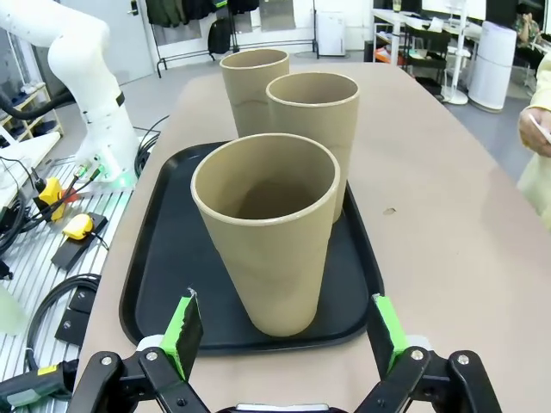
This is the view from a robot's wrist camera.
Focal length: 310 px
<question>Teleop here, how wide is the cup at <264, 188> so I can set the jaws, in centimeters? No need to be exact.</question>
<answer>7cm</answer>
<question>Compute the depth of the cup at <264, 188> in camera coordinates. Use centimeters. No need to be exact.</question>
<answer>23cm</answer>
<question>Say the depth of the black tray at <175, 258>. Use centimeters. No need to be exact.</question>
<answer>34cm</answer>
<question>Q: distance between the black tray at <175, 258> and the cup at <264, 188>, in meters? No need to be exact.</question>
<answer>0.16m</answer>
